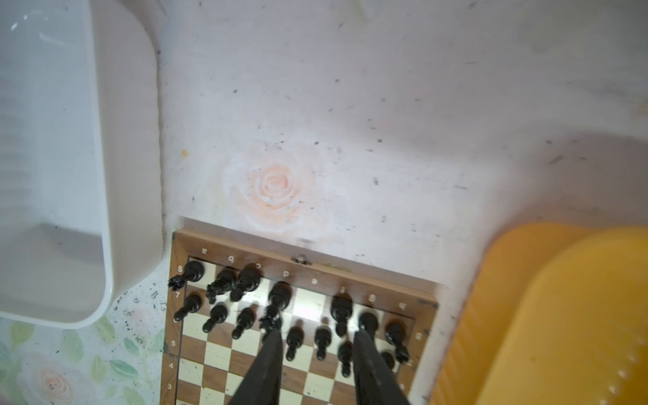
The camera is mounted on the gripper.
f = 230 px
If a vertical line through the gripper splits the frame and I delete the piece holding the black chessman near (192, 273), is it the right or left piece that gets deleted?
Left.

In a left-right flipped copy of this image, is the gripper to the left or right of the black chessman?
Left.

